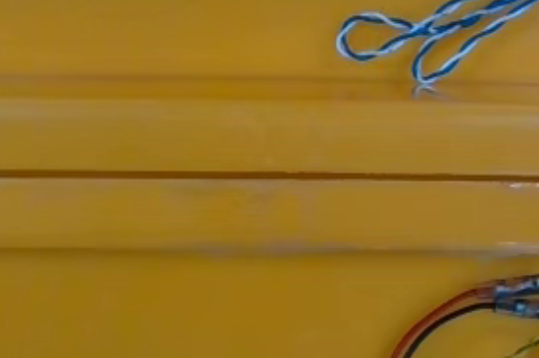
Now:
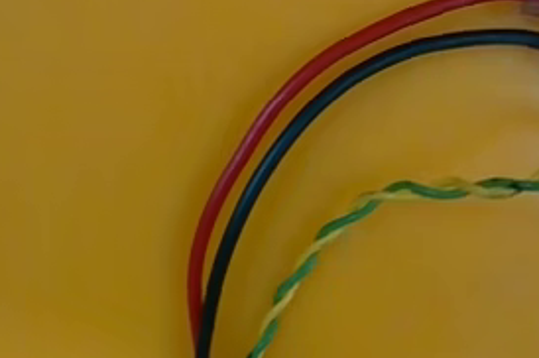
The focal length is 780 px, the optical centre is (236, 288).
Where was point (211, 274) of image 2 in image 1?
out of view
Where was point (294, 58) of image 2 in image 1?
[395, 337]
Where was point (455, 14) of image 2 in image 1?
[452, 306]
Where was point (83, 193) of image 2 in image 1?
out of view
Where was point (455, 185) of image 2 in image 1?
out of view
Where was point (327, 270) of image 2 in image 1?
out of view
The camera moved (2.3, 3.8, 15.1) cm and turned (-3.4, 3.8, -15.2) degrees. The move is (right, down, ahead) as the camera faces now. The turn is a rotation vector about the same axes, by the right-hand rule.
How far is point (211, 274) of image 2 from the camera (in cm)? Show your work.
In image 1: out of view, so can't triangulate
Estimated depth ≈ 9.9 cm
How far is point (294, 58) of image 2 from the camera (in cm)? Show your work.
In image 1: (395, 337)
Lens distortion: small
Corrected for the turn = (395, 337) rotated by (3.4, -3.8, 15.2) degrees = (330, 324)
Disparity in y = 324 - 58 = 266 px
Pixels from centre = 324 - 288 = 36 px
Depth = (focal length * move down - pixels from centre * move ahead) / disparity = (780 * 3.8 - 36 * 15.1) / 266 = (2964 - 543.6) / 266 = 2420.4 / 266 = 9.1 cm
